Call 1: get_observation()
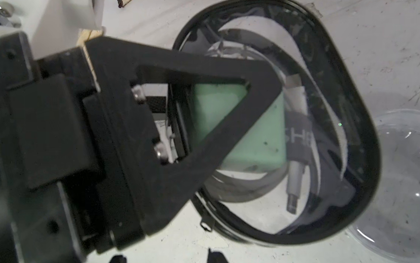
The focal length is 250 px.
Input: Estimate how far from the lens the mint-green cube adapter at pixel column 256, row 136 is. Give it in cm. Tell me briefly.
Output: Approximately 11.3 cm.
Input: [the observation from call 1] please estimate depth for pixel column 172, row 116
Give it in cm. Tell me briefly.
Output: Looks like 10.9 cm.
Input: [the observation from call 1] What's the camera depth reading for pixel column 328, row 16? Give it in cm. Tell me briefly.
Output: I'd estimate 30.2 cm.
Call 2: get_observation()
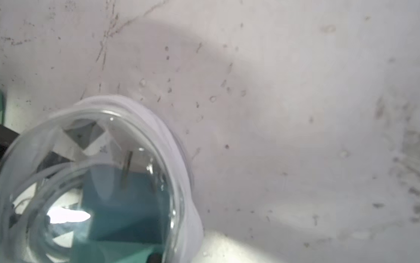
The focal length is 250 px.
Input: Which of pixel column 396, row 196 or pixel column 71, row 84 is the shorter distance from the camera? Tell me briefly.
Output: Going with pixel column 396, row 196.
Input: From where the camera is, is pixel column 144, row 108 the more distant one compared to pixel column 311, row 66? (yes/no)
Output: yes
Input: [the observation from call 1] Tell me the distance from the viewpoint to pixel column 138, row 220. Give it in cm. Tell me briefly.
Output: 7.2 cm or so.
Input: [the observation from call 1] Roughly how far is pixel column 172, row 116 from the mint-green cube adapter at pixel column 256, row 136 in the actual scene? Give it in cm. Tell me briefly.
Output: Estimated: 3.7 cm.
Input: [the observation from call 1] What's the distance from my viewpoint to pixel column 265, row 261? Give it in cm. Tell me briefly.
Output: Somewhere near 25.4 cm.
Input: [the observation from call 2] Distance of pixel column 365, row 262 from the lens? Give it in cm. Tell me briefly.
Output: Maybe 9.9 cm.
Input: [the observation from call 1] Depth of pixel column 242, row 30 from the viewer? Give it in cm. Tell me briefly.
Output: The depth is 12.7 cm.
